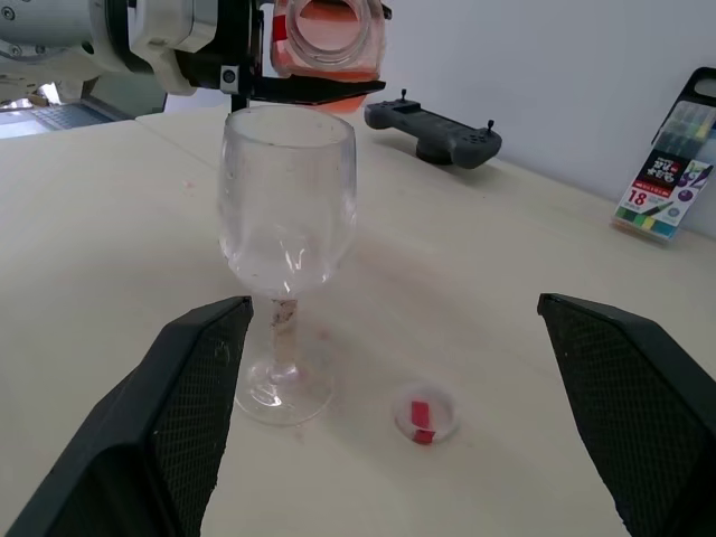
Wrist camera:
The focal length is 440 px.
The 3D distance between pixel (503, 167) and pixel (243, 278) comes to 564 millimeters.
The 3D distance between pixel (295, 246) and pixel (432, 471) comes to 152 millimeters.
The 3D distance between pixel (666, 448) and pixel (310, 128) comes to 187 millimeters.
From the viewpoint of this photo, pixel (243, 278) is 217 millimeters away.
The z-distance from the camera to pixel (503, 167) is 677 millimeters.
